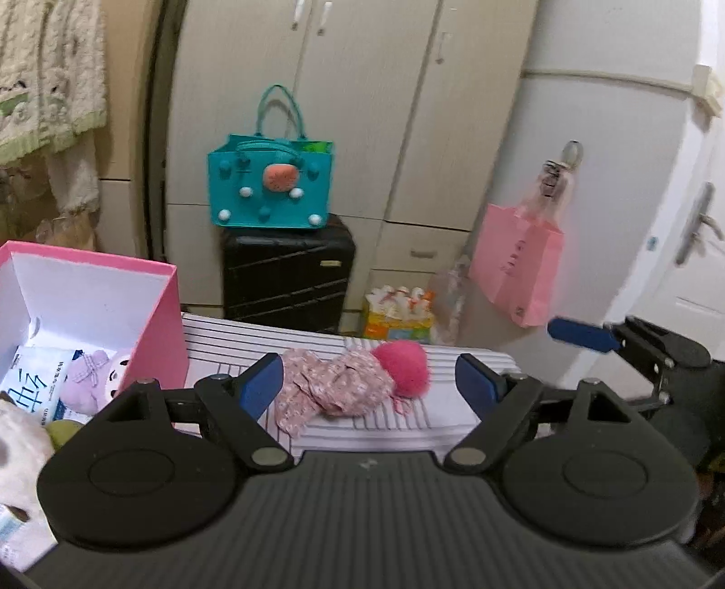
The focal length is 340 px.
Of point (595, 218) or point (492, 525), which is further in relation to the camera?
point (595, 218)

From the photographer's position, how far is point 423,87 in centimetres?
87.7

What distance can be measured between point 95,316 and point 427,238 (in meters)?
1.070

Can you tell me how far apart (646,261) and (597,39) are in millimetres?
622

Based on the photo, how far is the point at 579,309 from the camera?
696 mm

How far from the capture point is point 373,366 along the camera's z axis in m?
0.276

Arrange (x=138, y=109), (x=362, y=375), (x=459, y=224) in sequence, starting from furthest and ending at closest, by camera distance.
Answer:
(x=459, y=224)
(x=138, y=109)
(x=362, y=375)

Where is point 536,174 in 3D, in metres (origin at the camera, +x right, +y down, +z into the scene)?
(0.512, -0.317, 0.894)

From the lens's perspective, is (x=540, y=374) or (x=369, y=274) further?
(x=369, y=274)

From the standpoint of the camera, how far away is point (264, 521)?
0.042 m

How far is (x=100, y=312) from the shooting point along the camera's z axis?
0.230 metres

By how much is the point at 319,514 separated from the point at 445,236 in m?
1.205

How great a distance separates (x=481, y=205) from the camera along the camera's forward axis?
116.2 centimetres

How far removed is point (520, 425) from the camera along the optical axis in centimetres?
7.2

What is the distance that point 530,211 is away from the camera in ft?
2.819

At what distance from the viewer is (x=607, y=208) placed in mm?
628

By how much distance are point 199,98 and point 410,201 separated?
0.726 meters

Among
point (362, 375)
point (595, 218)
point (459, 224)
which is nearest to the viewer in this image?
point (362, 375)

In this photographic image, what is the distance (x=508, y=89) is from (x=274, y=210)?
845mm

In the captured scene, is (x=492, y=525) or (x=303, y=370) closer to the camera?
(x=492, y=525)

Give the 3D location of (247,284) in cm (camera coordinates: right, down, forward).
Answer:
(-30.4, 1.3, 83.5)

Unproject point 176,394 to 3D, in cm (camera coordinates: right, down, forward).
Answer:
(-5.7, 3.5, 8.6)

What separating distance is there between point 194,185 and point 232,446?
3.222ft
